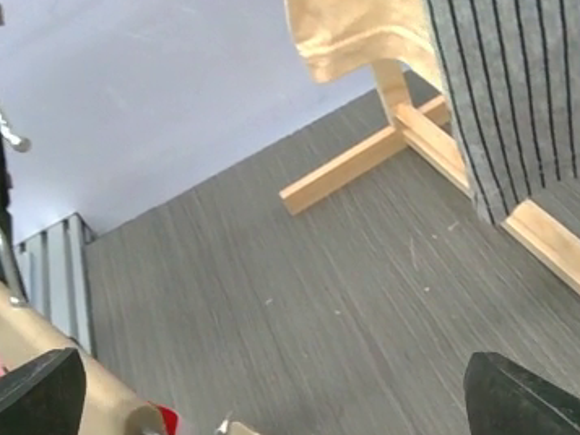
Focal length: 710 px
### What is the distance between the camera and the spot at (93, 369)?
16.7 centimeters

### If I'm looking through this camera, how far away is the spot at (158, 161)?
82.7 centimeters

### The spot at (309, 125) closer than 60 centimeters to the lens? True or false?
false

